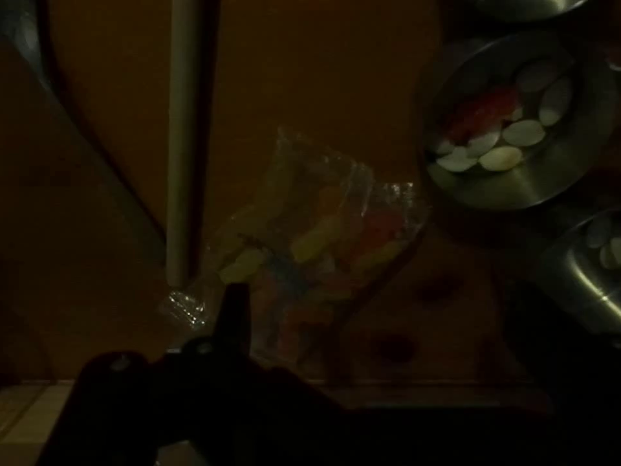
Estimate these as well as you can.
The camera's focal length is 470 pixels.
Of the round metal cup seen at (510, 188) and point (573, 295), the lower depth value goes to the round metal cup seen at (510, 188).
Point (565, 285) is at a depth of 24 cm.
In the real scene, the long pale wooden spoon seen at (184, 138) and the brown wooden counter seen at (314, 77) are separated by 6 cm, point to point.
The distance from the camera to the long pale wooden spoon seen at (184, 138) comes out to 21 cm.
